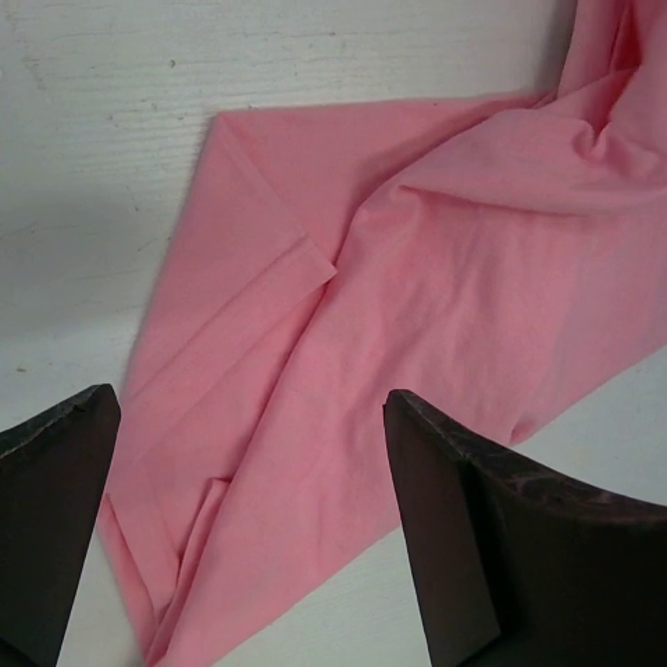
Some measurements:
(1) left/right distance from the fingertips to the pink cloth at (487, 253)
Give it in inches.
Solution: Right 4.6 inches
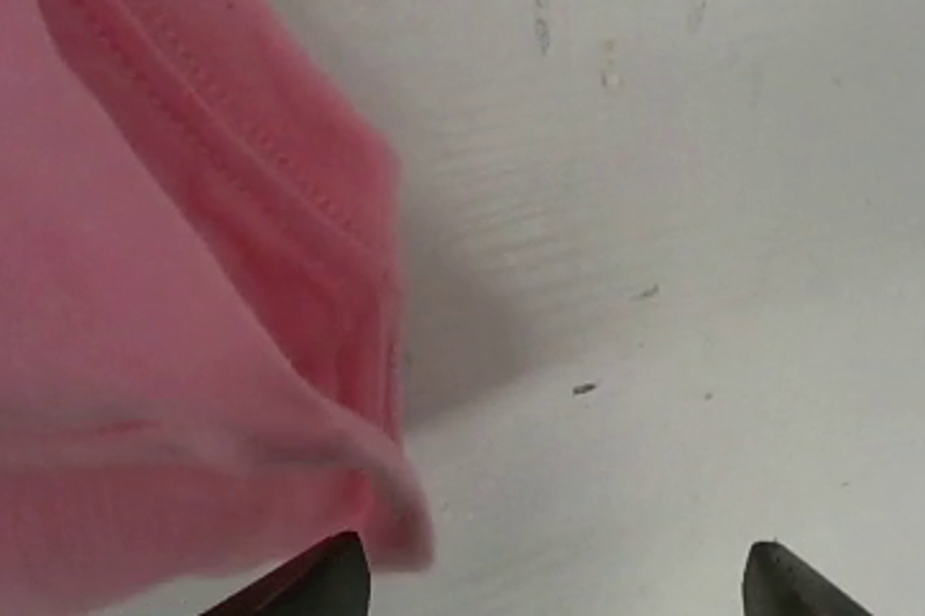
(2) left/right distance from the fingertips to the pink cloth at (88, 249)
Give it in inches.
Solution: Left 2.5 inches
